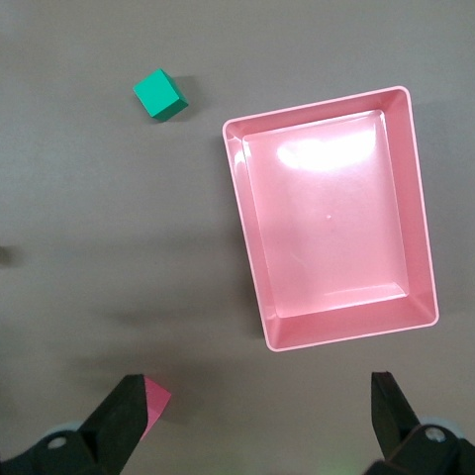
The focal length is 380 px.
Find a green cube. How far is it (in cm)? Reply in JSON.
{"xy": [157, 91], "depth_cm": 53.5}
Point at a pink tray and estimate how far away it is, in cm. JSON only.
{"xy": [327, 173], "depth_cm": 59.2}
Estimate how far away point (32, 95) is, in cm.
58.9
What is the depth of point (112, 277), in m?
0.64
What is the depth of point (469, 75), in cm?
55.9
